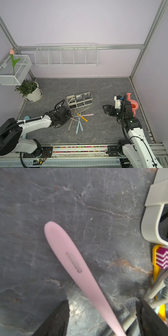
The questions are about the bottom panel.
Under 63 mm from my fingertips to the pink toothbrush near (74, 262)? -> Yes.
